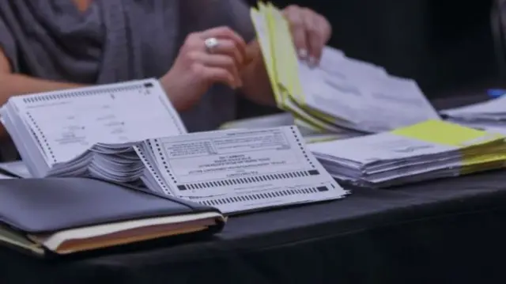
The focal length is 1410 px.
**Find the depth of the ballot paper at pixel column 239, row 168.
(A) 159cm
(B) 289cm**
A

**Between the point at column 90, row 160 and the ballot paper at pixel column 239, row 168, how far is it?
(A) 8cm
(B) 2cm
(C) 17cm
(D) 3cm**
C

**Depth to the point at column 90, row 160, please.
(A) 159cm
(B) 295cm
(C) 86cm
(D) 46cm**
A

